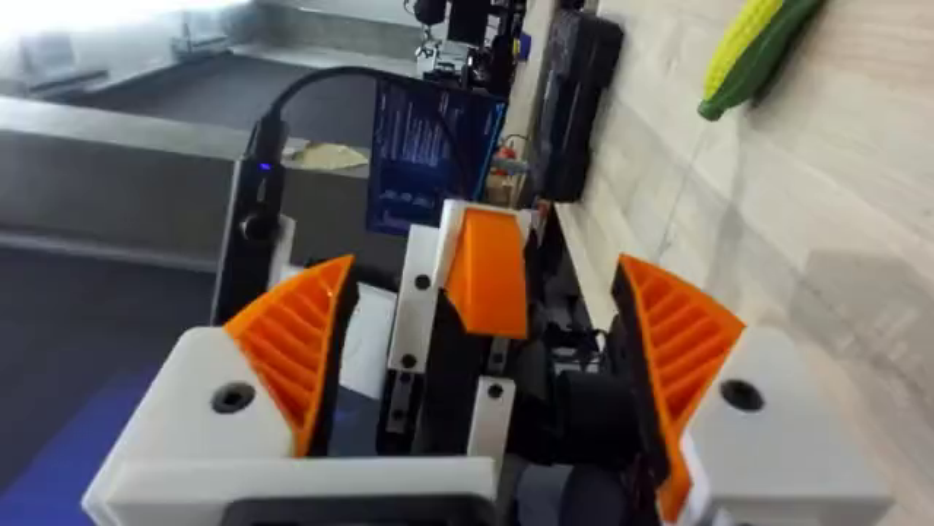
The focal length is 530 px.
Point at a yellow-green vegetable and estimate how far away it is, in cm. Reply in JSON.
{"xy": [759, 43], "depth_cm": 28.6}
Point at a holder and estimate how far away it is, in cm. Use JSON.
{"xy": [416, 298], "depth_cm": 25.0}
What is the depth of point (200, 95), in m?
3.17
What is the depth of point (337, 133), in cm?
290.3
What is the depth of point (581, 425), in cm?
36.9
